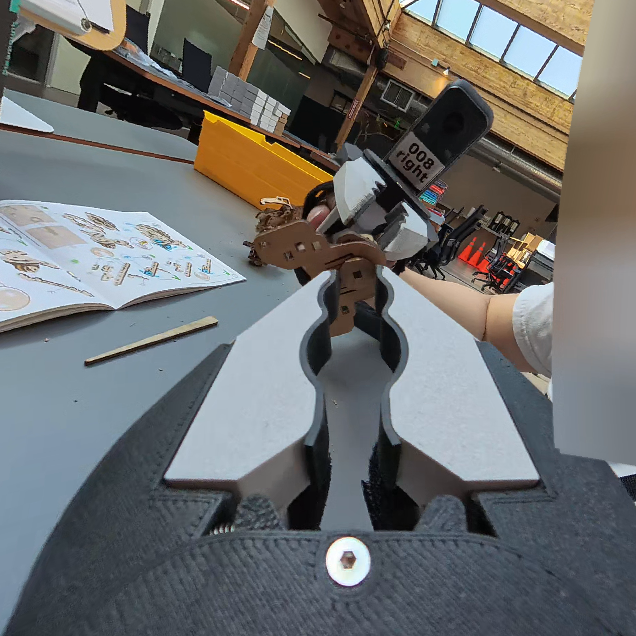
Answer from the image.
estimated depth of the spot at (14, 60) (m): 3.948
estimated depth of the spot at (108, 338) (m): 0.246
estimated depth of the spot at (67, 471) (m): 0.170
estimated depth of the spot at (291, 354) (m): 0.093
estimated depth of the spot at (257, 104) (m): 3.146
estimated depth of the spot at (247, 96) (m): 3.124
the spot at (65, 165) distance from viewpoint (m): 0.447
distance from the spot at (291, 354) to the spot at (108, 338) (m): 0.195
